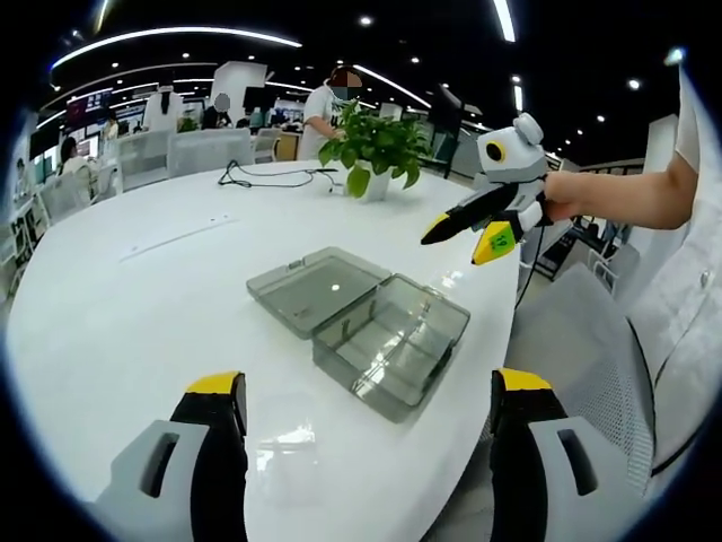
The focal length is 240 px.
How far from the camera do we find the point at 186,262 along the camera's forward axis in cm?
30.7

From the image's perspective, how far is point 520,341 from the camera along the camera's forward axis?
0.30m

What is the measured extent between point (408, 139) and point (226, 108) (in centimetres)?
373.4

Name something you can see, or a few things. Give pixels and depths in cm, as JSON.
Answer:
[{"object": "box", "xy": [389, 340], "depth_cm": 27.3}]

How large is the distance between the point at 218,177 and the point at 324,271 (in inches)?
29.48

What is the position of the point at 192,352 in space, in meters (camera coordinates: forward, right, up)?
(0.192, -0.185, -0.089)

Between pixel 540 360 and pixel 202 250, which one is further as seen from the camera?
pixel 202 250

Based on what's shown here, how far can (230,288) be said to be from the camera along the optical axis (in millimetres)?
288

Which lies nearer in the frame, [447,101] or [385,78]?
[447,101]

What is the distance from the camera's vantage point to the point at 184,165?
2.549 feet

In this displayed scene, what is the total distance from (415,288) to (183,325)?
29.8 cm

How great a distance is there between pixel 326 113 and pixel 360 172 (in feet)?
3.65

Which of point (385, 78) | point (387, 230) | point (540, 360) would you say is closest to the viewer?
point (540, 360)

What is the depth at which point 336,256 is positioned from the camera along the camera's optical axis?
0.36m

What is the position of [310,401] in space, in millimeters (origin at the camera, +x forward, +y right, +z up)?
(190, -51, -121)

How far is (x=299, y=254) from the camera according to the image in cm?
39.6

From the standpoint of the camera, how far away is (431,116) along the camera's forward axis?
1.57 m

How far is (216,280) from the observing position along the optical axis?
0.29 m
